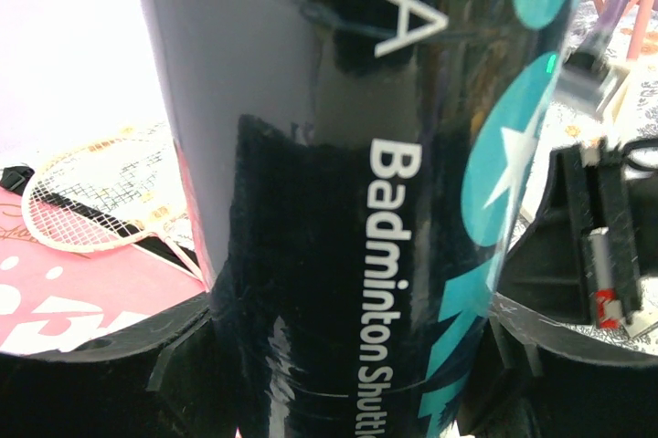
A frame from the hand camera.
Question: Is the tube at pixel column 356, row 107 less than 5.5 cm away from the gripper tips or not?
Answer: nope

